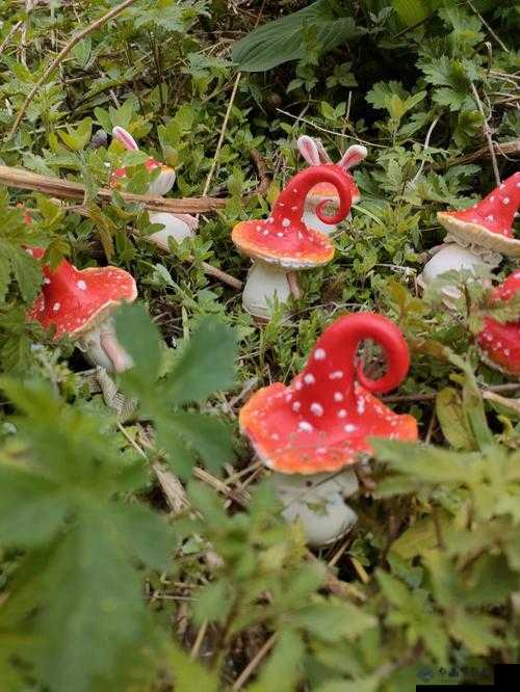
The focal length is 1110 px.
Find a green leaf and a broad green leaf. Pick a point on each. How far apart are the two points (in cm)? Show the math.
Green leaf: pixel (88, 606), depth ≈ 34.4 cm
Broad green leaf: pixel (203, 363), depth ≈ 39.7 cm
Gap in the image plane ≈ 8.1 cm
Depth gap = 39.7 - 34.4 = 5.3 cm
Distance = √(gap in the image plane² + depth gap²) = √(8.1² + 5.3²) = 9.7 cm
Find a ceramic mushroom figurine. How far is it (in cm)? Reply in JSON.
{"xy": [327, 423], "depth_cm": 45.9}
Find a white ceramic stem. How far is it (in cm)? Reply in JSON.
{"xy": [318, 503], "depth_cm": 45.3}
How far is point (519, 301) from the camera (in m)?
0.50
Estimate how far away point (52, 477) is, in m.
0.36
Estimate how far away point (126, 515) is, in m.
0.36
